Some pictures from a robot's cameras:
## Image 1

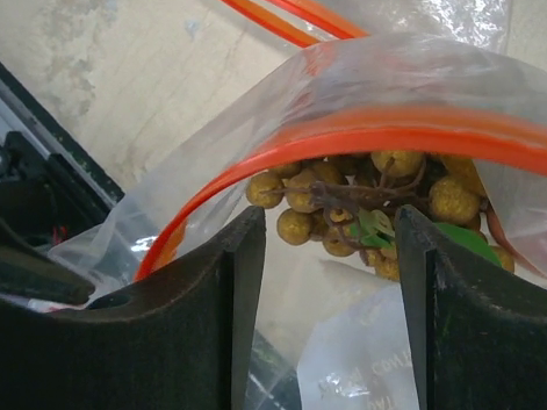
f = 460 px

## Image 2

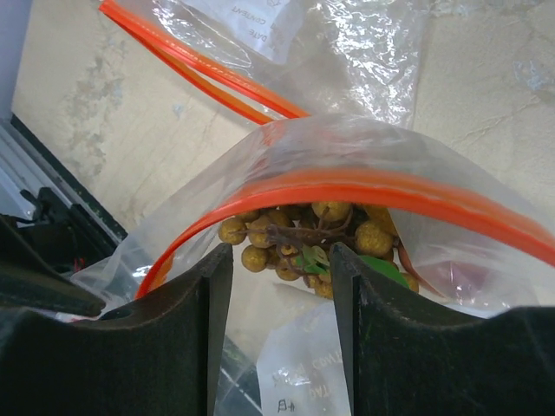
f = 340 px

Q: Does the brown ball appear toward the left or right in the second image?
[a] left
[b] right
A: [b]
